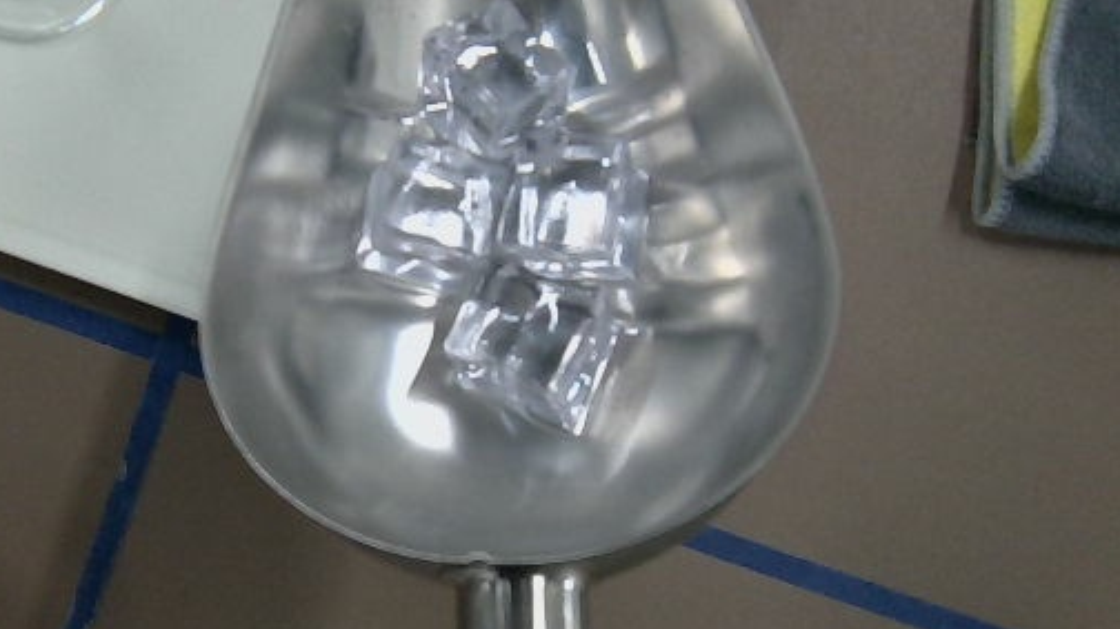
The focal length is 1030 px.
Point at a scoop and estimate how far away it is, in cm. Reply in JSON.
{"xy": [332, 390], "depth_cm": 15.6}
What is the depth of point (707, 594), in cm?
35.1
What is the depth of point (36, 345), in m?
0.35
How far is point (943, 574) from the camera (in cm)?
34.9
